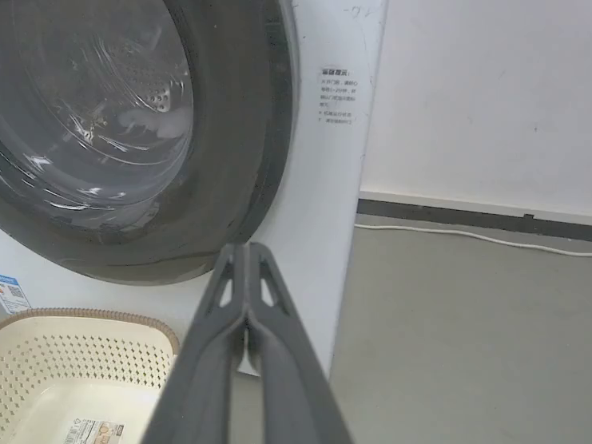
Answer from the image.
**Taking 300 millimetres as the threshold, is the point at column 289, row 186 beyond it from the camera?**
yes

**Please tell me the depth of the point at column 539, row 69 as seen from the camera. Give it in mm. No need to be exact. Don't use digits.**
seven hundred ninety-four millimetres

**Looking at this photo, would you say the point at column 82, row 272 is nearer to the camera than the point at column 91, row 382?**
yes

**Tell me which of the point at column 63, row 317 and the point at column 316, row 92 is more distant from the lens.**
the point at column 63, row 317

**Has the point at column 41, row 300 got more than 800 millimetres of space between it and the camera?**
no

